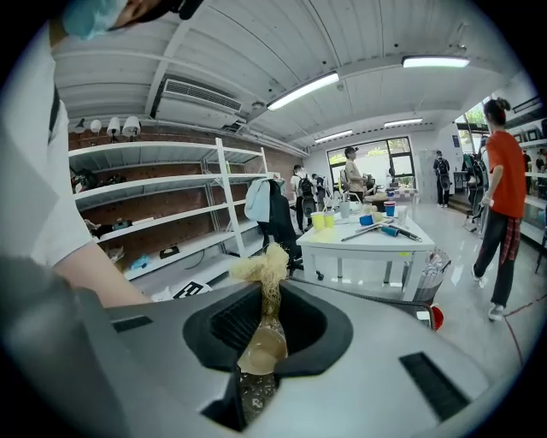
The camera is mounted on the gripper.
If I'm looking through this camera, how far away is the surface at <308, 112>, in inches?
~102.5 inches
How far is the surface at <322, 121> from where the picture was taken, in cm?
~304.6 centimetres
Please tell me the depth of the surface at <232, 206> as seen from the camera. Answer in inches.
~71.9 inches
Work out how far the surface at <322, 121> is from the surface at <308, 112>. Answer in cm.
~71.4 centimetres
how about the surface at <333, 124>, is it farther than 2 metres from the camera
Yes
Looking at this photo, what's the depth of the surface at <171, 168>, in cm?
~165.5 centimetres
